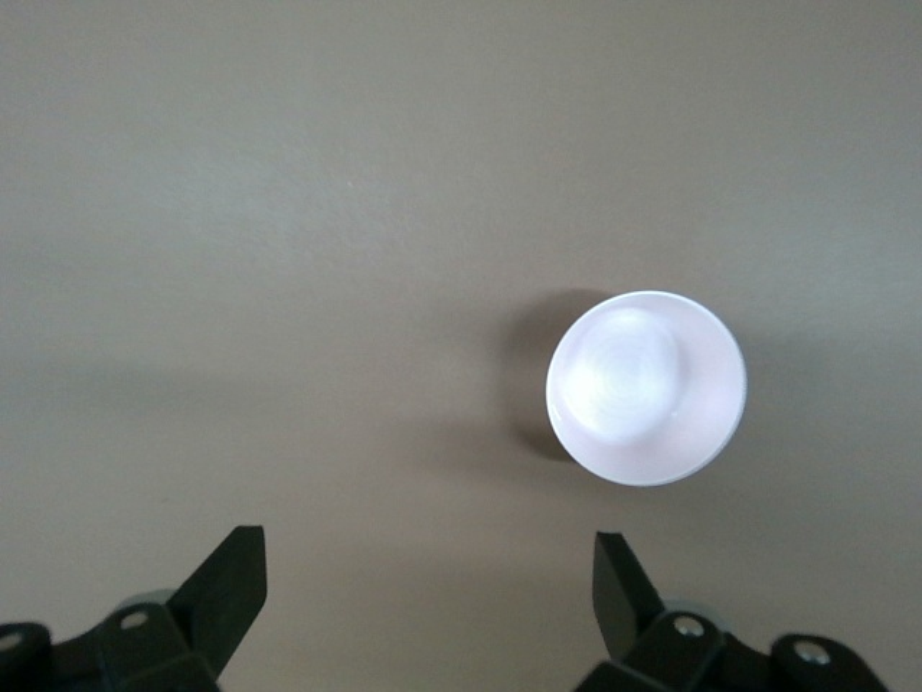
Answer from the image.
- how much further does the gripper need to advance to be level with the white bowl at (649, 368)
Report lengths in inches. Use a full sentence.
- The gripper's remaining advance to be level with the white bowl at (649, 368) is 8.2 in.
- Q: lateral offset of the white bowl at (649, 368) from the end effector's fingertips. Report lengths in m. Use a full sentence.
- The horizontal offset in the image from the tool tip to the white bowl at (649, 368) is 0.132 m to the right.
